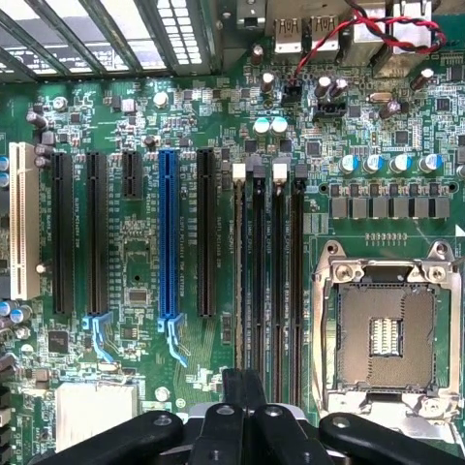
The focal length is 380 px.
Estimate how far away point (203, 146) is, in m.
0.21
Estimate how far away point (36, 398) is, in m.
0.22
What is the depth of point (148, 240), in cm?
21.6
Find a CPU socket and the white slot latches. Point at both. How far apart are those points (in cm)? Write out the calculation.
CPU socket: pixel (387, 334), depth ≈ 20.3 cm
White slot latches: pixel (238, 172), depth ≈ 19.2 cm
Difference across the image ≈ 11.7 cm
Depth difference = 20.3 - 19.2 = 1.1 cm
Distance = sqrt(difference across the image^2 + depth difference^2) = sqrt(11.7^2 + 1.1^2) = 11.8 cm
